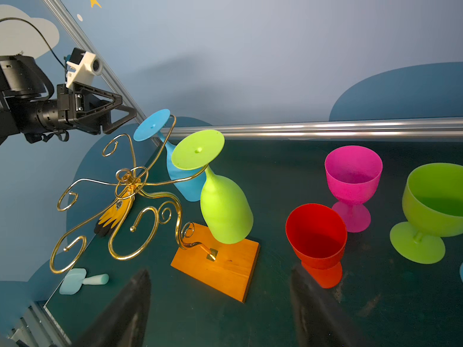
Prompt: If this photo were mirrored left-to-right, would the pink goblet at (353, 164) then appear to the right of the green goblet at (450, 197)?
A) yes B) no
Response: A) yes

Prompt: Going to the green goblet at (450, 197) and then back again, does the gripper move leftward first, in the camera's view?
A) yes B) no
Response: B) no

